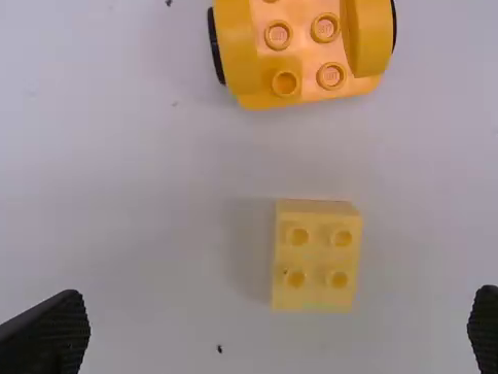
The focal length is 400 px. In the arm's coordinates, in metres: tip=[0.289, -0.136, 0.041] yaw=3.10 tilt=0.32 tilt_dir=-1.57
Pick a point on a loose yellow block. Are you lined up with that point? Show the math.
Loose yellow block: at (316, 256)
Going straight down, the gripper lands at: (282, 241)
Error right in the image ≈ 0.012 m
Error up in the image ≈ -0.005 m
Image right, in the arm's axes = (cos(yaw), sin(yaw)) = (cos(3.10), sin(3.10)) = (-0.999, 0.042)
Image up, in the arm's axes = (-sin(yaw), cos(yaw)) = (-0.042, -0.999)
Move = error right * image right + error up * image up = 0.012 * (-0.999, 0.042) + (-0.005) * (-0.042, -0.999) = (-0.012, 0.005) m
Goal = tip + move = (0.289, -0.136) + (-0.012, 0.005) = (0.277, -0.131) m
Length of the move = sqrt((-0.012)^2 + 0.005^2) = 0.013 m
Lined up (within 0.02 m)? 0.013 < 0.02, so yes
